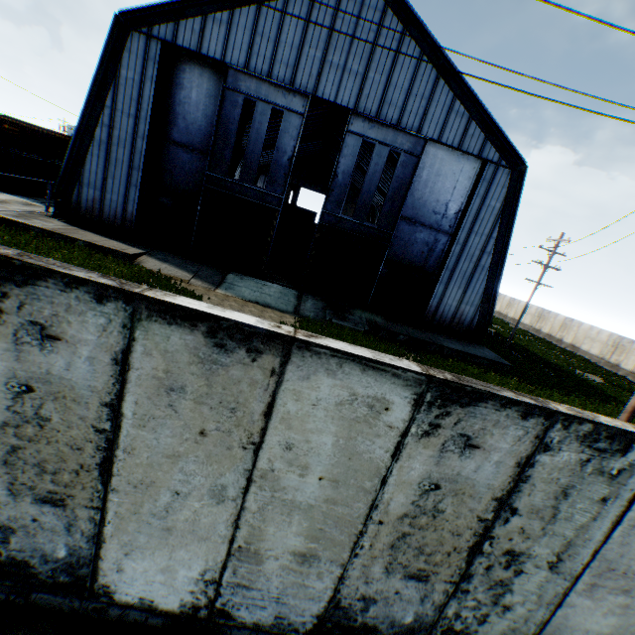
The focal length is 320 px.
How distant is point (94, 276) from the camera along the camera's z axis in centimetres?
248

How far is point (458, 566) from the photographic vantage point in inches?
131

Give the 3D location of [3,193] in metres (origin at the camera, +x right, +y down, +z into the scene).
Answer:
(-23.04, -9.06, 23.30)

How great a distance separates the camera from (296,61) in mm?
16938

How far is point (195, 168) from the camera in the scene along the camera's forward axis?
18.7m

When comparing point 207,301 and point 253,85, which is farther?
point 253,85

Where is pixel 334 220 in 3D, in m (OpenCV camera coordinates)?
(1.04, -5.82, 19.09)

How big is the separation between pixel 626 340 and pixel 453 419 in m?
40.7

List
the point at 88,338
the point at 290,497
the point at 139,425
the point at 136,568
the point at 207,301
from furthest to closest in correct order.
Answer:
the point at 207,301 > the point at 136,568 > the point at 290,497 > the point at 139,425 > the point at 88,338

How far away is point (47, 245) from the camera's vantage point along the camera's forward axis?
47.6ft

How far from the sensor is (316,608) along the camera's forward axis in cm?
344

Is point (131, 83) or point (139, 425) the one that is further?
point (131, 83)

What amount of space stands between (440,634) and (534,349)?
31710 mm

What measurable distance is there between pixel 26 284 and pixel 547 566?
218 inches

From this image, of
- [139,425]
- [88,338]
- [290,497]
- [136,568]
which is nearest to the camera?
[88,338]

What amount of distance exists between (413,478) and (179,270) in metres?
17.0

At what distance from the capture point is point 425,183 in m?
18.8

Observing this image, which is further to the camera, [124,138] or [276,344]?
[124,138]

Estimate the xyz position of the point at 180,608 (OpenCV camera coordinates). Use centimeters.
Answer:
(-146, 310, 338)

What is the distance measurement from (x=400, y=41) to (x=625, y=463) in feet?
69.5

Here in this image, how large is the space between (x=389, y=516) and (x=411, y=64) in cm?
2139

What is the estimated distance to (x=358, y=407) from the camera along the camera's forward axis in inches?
109

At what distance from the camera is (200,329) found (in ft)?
8.31
